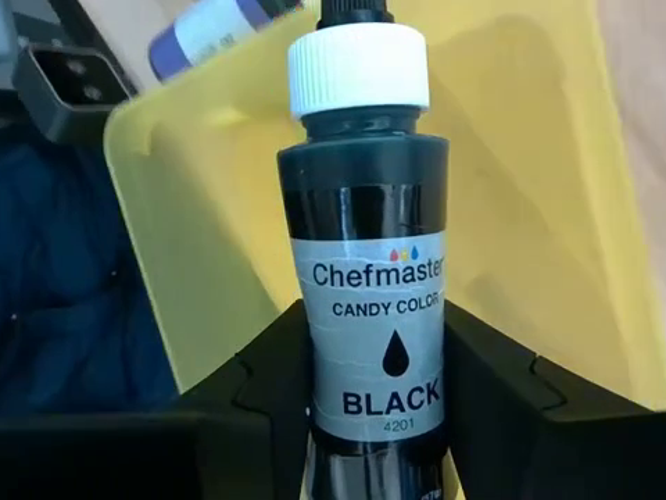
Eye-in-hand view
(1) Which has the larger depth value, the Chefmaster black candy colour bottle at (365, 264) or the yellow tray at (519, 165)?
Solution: yellow tray
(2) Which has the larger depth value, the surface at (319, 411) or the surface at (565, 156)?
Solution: surface at (565, 156)
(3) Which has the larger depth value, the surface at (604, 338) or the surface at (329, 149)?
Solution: surface at (604, 338)
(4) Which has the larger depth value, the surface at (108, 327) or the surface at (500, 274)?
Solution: surface at (108, 327)
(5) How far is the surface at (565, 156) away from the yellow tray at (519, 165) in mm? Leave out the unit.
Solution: 17
